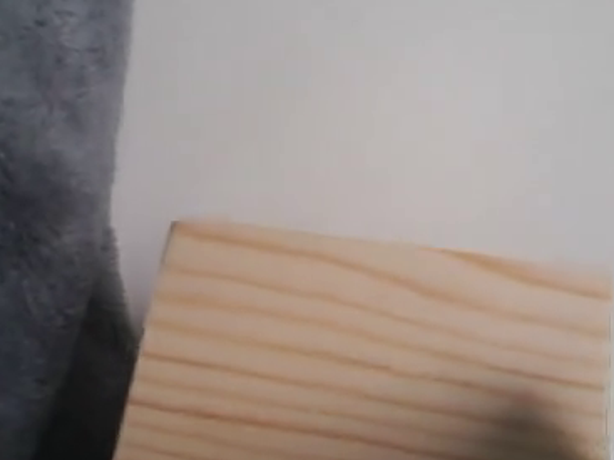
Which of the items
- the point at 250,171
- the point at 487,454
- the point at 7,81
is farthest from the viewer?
the point at 250,171

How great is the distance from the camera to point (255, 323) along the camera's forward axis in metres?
0.142

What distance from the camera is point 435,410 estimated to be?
136 millimetres

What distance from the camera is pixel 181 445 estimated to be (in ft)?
0.437

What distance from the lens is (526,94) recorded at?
0.248 metres

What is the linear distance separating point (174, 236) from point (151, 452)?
0.038 m

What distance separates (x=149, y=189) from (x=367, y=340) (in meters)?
0.115

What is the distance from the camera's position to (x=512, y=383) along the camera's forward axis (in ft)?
0.451

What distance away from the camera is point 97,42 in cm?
18.9

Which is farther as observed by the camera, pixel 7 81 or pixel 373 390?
pixel 7 81

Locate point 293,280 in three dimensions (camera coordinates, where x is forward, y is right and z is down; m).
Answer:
(0.145, -0.002, 0.009)

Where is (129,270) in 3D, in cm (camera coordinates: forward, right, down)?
(22.7, -4.9, 1.1)

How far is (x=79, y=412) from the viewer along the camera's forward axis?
17.3 cm

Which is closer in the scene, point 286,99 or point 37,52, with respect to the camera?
point 37,52

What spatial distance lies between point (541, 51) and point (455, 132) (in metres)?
0.039

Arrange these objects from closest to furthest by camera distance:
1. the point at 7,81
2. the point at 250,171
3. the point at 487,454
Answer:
the point at 487,454, the point at 7,81, the point at 250,171

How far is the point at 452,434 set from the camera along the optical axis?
0.134 meters

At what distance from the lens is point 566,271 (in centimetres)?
14.8

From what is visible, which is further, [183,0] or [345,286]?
[183,0]

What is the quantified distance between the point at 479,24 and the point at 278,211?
0.286ft

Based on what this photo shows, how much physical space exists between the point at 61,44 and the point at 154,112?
0.070 meters

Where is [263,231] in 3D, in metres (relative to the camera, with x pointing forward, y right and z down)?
(0.149, -0.008, 0.000)
